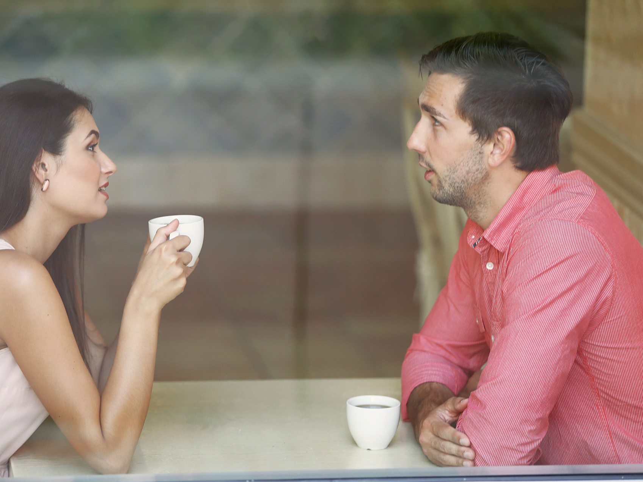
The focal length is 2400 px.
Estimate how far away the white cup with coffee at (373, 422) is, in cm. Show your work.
Opposite edges: (373, 395), (373, 450)
Actual span ~ 8.2 cm
Apparent span = 450 - 395 = 55 px
Depth = focal length * actual span / apparent span = 2400 * 8.2 / 55 = 357.8 cm
